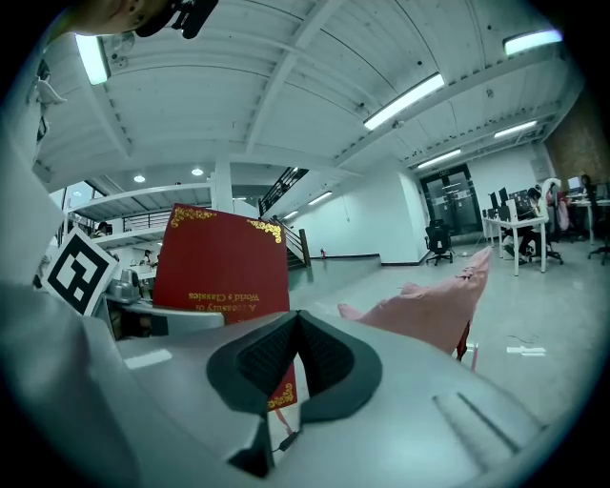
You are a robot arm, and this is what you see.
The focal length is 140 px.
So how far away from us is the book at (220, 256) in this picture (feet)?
0.6
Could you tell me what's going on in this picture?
This is a wide fisheye view from a gripper, with its dark jaws in front of an upside-down red book and a pink object to the right. Behind them is a bright, open indoor space with white walls, a shiny floor and long ceiling lights. Desks and office chairs stand on the right side.
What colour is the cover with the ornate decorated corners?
The cover is dark red, with gold decoration.
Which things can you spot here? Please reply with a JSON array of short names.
["gripper jaws", "red book", "pink object", "black and white square marker", "ceiling lights", "desks", "office chairs", "staircase"]
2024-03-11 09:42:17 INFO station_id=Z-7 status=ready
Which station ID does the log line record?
The log line records the station ID as Z-7.
